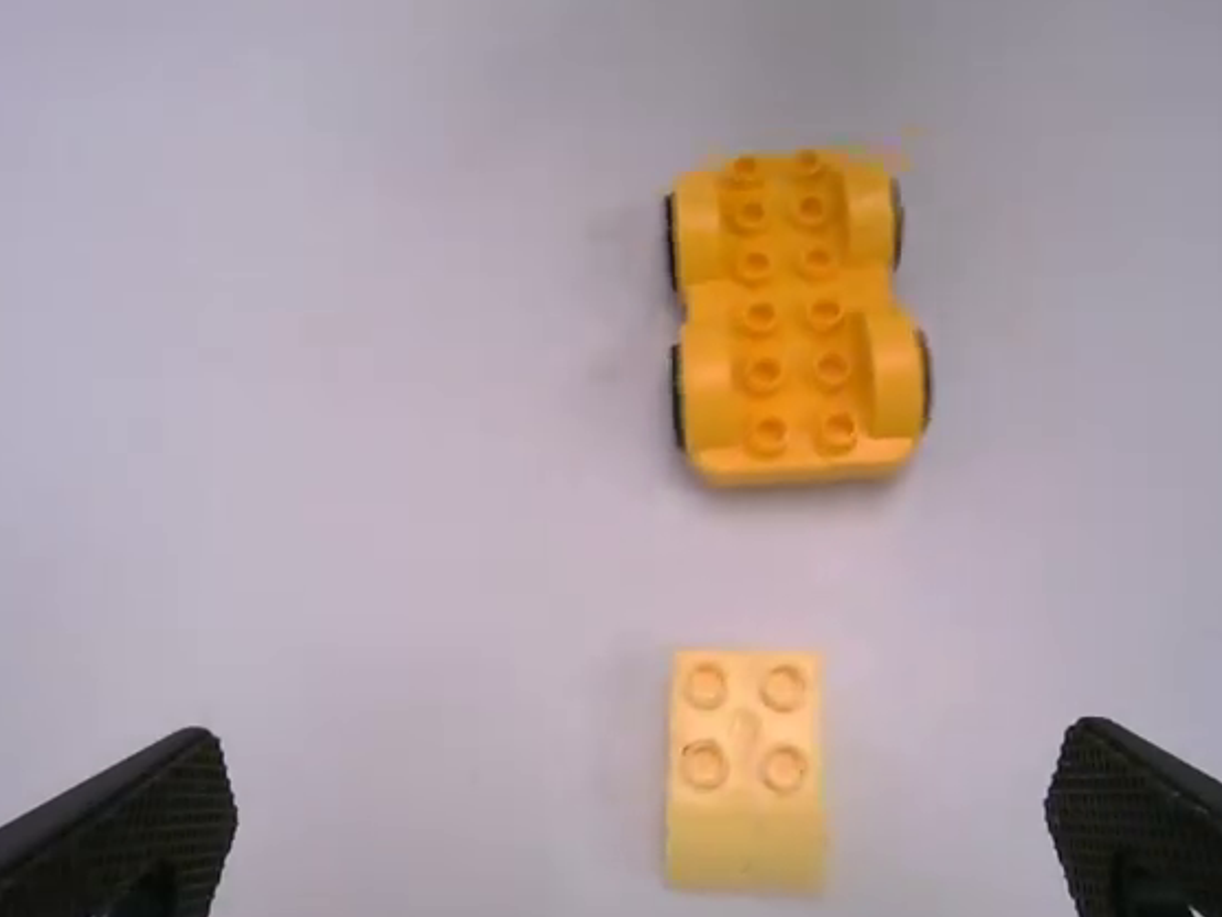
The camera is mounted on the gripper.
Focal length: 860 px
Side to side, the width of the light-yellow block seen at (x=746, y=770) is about 3 cm.
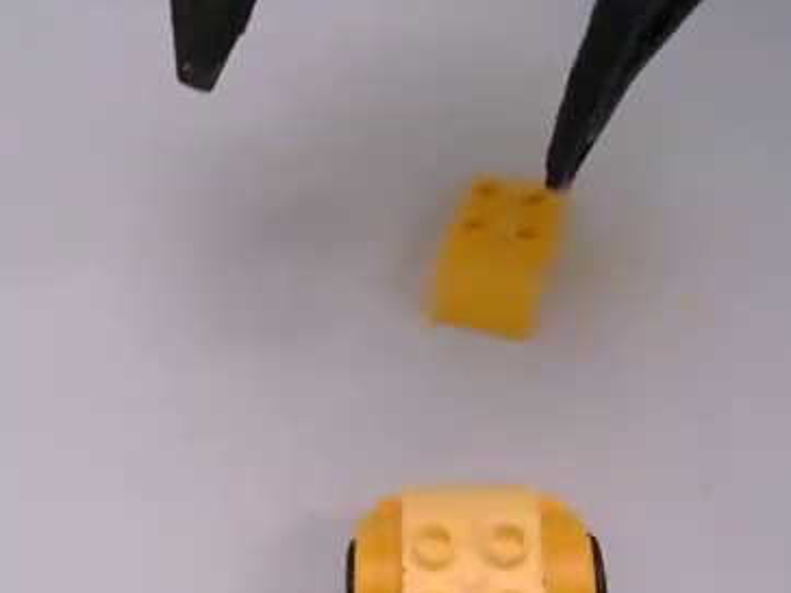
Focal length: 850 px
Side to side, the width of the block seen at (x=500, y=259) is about 3 cm.
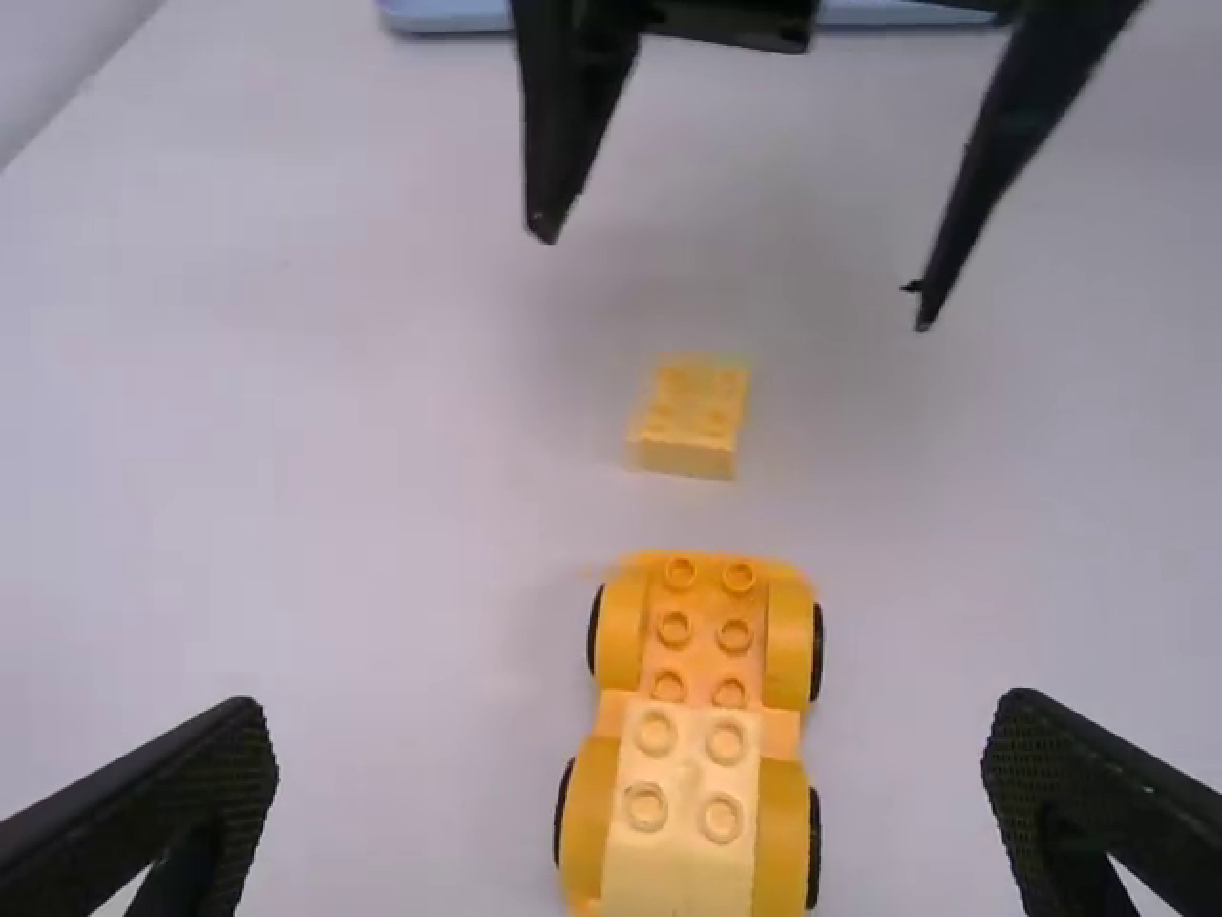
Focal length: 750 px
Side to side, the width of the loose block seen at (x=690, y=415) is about 3 cm.
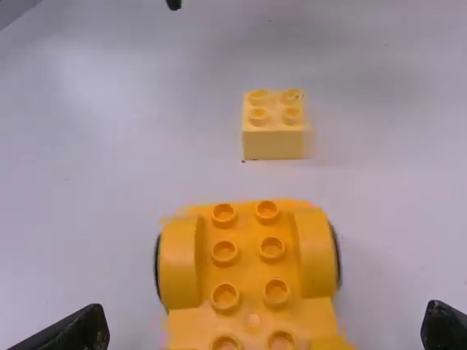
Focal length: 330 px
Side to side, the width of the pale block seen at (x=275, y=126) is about 3 cm.
